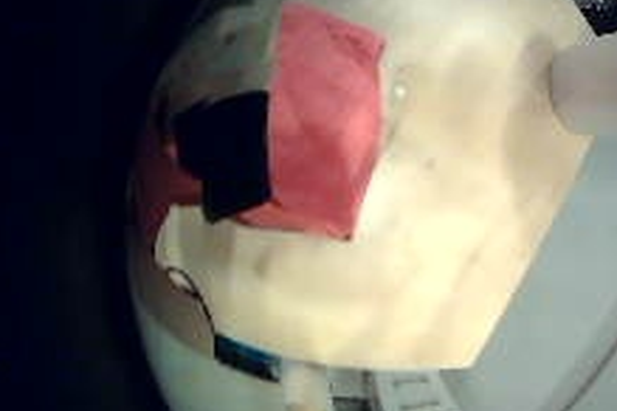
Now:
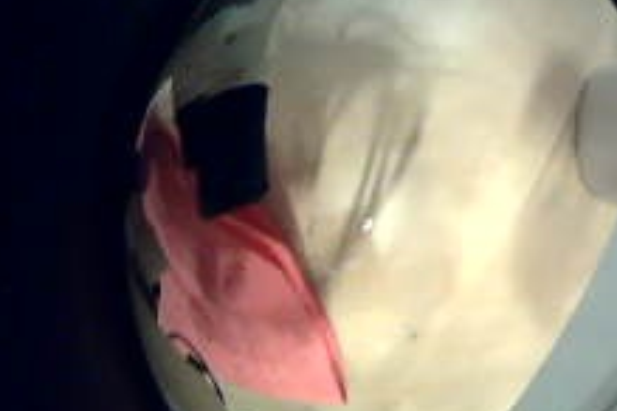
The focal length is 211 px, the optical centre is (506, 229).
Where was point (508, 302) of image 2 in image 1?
[498, 174]
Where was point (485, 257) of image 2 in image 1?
[488, 127]
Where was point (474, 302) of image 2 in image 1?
[476, 159]
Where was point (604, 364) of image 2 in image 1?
[581, 335]
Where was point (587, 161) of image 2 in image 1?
[554, 91]
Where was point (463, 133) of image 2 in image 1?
[487, 55]
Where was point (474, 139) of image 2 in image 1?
[492, 60]
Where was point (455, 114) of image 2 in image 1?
[485, 46]
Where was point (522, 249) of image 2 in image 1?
[511, 134]
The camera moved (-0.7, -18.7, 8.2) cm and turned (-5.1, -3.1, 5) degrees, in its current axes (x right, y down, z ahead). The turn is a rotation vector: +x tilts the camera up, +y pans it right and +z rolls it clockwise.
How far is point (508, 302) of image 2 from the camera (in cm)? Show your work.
Same point in image 1: (498, 174)
Lens distortion: small
With the camera's turn undone = (498, 174) rotated by (5.1, 3.1, -5) degrees = (504, 154)
Parallax in y = 154 - 302 = -148 px
Pixels from centre = 154 - 229 = -75 px
Depth = (focal length × move down - pixels from centre × move ahead) / parallax = (211 × (-18.7) - (-75) × 8.2) / (-148) = (-3945.7 - (-615)) / (-148) = -3330.7 / (-148) = 22.5 cm
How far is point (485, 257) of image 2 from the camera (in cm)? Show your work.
Same point in image 1: (488, 127)
Lens distortion: too large to triangulate
Depth ≈ 18.0 cm
